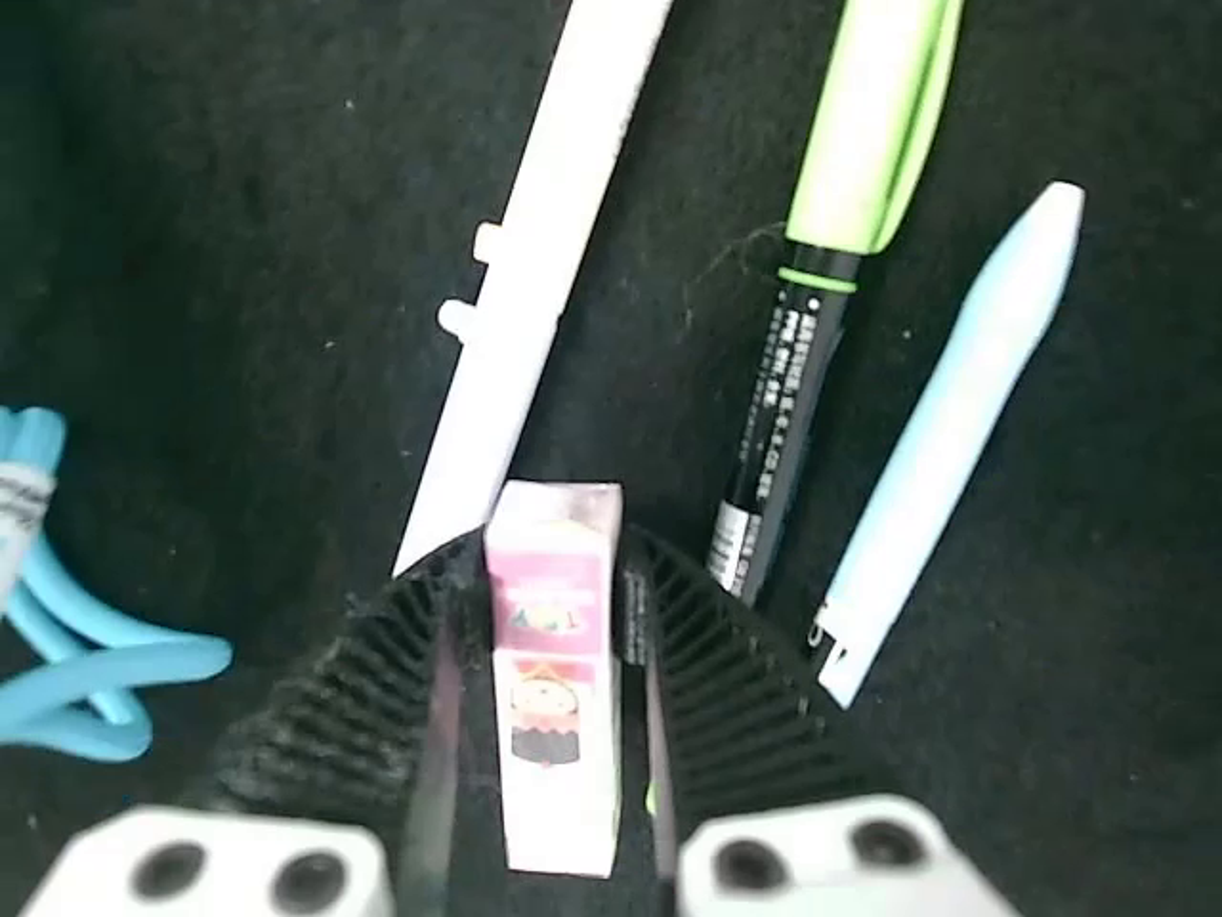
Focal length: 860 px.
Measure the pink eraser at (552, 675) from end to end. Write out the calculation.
Real size: about 6.5 cm
Edges: (551, 871), (553, 484)
Apparent size = sqrt((553 - 551)^2 + (871 - 484)^2) = 387 px
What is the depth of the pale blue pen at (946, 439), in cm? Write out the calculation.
Real size: about 1.1 cm
Edges: (909, 421), (979, 456)
Apparent size = sqrt((979 - 909)^2 + (456 - 421)^2) = 78 px
Distance from the camera = focal length * real size / apparent size = 860 * 1.1 / 78 = 12.1 cm
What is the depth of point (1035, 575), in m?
0.147
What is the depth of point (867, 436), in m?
0.141
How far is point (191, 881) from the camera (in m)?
0.072
